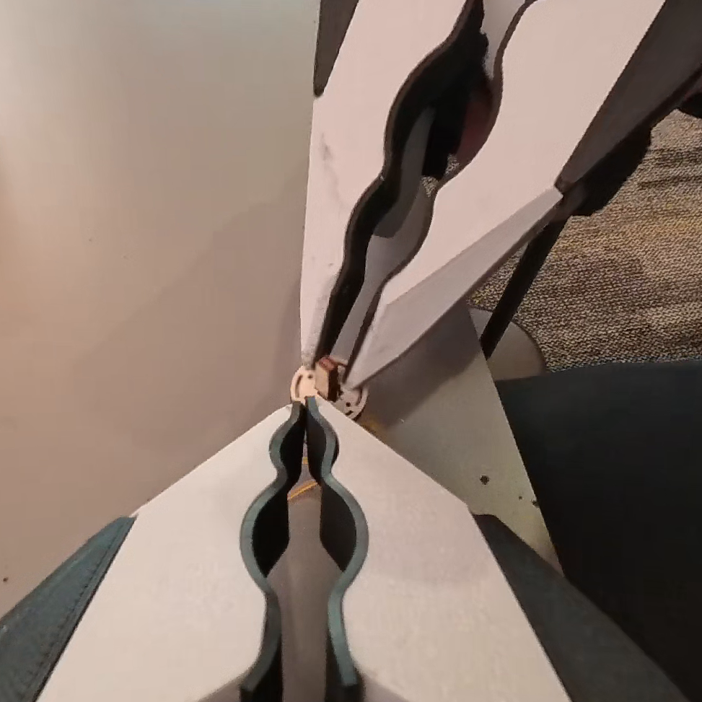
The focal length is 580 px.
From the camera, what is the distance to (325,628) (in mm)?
146

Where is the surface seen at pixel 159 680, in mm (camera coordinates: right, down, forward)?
(-23, 39, 61)

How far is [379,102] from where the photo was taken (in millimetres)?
152

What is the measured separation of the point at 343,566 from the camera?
10.3 cm

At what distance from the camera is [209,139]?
9.84 inches

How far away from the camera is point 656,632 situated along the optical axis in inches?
6.54

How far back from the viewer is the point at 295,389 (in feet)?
0.512

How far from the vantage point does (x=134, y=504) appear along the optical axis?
6.35 inches

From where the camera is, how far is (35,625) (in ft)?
0.221

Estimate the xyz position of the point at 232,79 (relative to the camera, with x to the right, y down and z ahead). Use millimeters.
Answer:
(-52, -109, 271)

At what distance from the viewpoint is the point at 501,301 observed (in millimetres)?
862
